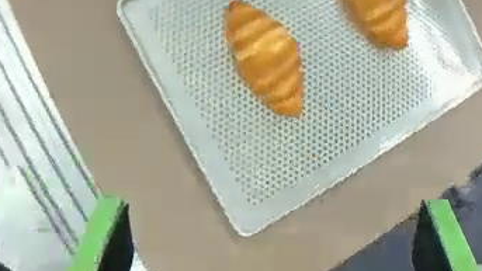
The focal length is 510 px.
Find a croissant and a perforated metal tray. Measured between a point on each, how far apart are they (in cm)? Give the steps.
Croissant: pixel (266, 49), depth ≈ 54.6 cm
Perforated metal tray: pixel (266, 162), depth ≈ 58.1 cm
Difference across the image ≈ 12.9 cm
Depth difference = 58.1 - 54.6 = 3.5 cm
Distance = √(difference across the image² + depth difference²) = √(12.9² + 3.5²) = 13.4 cm
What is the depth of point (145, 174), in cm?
54.7
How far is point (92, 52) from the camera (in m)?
0.545
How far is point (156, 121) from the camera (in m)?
0.556
